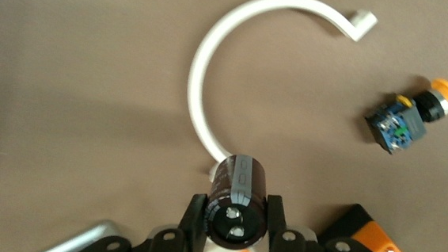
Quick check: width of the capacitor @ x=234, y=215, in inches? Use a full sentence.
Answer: The capacitor @ x=234, y=215 is roughly 1.1 in across.
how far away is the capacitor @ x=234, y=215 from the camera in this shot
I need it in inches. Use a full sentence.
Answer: The distance between the lens and the capacitor @ x=234, y=215 is 5.5 in.
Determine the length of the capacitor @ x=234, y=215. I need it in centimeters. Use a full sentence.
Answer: From one end to the other, the capacitor @ x=234, y=215 is roughly 5.2 cm.
